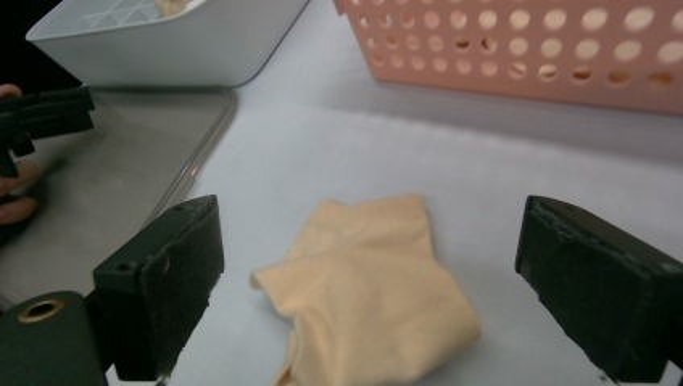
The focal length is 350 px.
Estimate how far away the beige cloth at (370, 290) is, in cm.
17.1
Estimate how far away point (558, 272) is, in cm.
7.7
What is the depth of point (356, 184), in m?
0.216
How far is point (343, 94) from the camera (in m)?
0.268
